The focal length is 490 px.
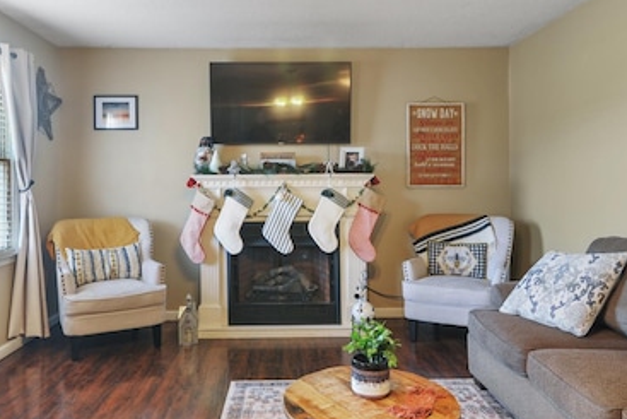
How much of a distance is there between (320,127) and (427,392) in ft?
9.00

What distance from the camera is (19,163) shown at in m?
3.47

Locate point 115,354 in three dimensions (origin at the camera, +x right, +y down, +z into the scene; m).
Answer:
(-1.44, 1.04, 3.57)

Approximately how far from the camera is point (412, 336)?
3.95 metres

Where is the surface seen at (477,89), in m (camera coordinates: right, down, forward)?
(1.51, -1.12, 4.56)

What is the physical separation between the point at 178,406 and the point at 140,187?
2.18 meters

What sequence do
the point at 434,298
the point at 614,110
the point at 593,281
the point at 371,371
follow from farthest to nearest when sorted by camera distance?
the point at 434,298 → the point at 614,110 → the point at 593,281 → the point at 371,371

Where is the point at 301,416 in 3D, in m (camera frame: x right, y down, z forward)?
(-0.05, 0.76, 1.89)

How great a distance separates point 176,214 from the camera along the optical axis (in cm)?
440

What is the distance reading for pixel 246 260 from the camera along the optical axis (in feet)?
13.8

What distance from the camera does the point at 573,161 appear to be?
364 cm

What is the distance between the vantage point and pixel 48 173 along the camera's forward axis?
158 inches

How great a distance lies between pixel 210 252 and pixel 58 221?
1314 millimetres

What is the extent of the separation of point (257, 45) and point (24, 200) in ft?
7.36

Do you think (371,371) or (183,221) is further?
(183,221)

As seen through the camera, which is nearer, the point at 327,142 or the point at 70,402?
the point at 70,402

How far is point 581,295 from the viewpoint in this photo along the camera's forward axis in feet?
8.60

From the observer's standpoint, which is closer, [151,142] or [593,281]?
[593,281]

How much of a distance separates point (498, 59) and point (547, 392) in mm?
3279

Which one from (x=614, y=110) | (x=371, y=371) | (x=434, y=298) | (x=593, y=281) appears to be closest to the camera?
(x=371, y=371)

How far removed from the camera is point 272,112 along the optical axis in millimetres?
4296

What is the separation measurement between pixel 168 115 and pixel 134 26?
2.95 ft

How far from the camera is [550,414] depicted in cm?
224
